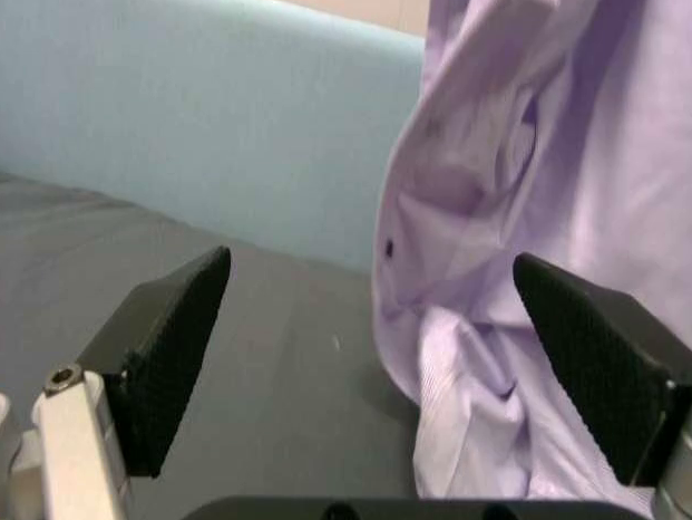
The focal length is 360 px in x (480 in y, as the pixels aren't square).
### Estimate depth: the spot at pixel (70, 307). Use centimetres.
42.0 centimetres

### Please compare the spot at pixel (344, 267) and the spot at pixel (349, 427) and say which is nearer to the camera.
the spot at pixel (349, 427)

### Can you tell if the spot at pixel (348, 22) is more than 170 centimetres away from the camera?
no

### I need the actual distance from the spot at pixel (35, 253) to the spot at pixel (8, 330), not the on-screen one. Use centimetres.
15.5 centimetres

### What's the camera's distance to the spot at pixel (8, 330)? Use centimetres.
36.7 centimetres

